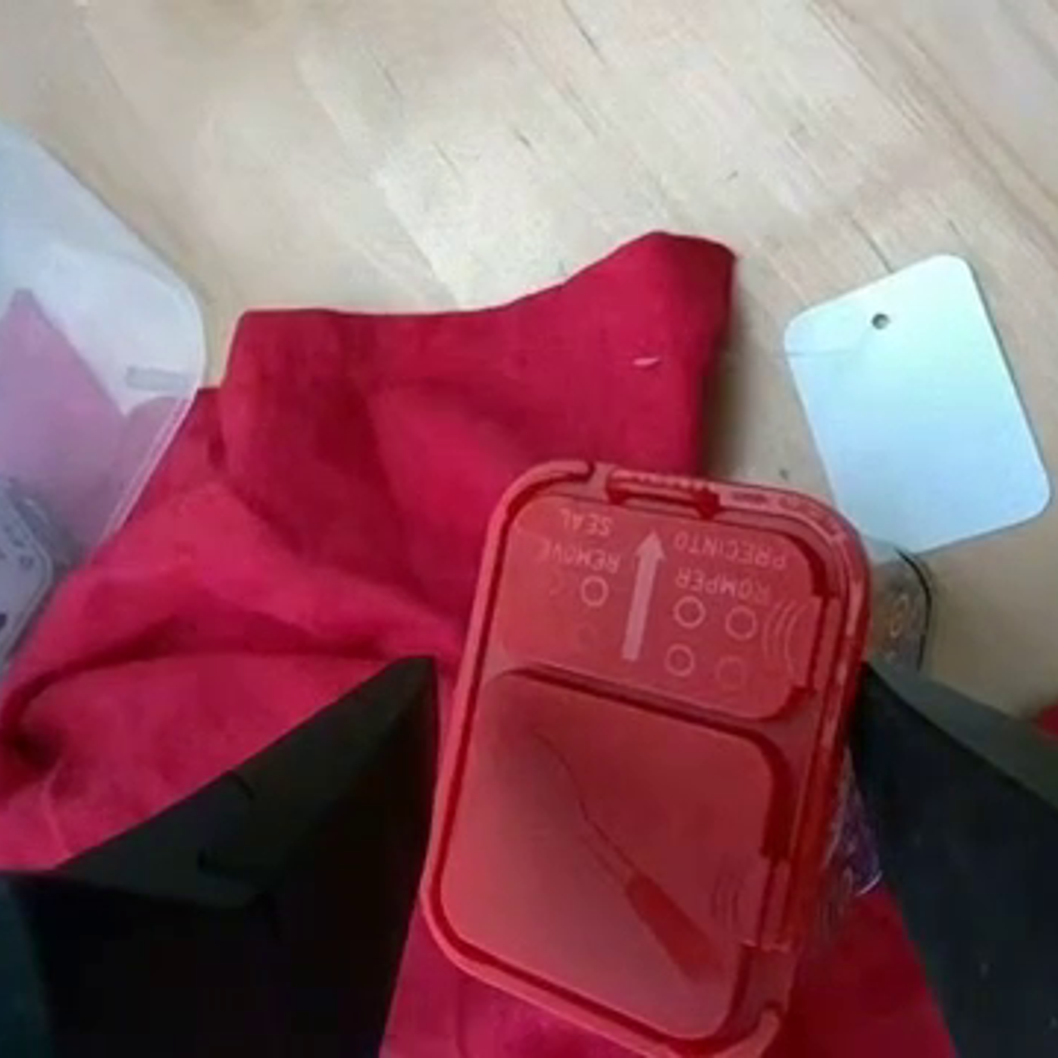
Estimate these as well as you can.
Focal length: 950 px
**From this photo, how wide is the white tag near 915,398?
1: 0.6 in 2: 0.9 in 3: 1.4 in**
3: 1.4 in

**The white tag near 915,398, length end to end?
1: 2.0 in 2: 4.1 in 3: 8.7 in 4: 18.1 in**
1: 2.0 in

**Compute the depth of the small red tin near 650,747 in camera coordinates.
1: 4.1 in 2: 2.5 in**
1: 4.1 in

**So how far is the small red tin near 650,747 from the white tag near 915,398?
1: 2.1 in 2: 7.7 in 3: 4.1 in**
3: 4.1 in

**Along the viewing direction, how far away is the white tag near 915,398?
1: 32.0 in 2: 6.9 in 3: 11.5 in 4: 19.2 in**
2: 6.9 in

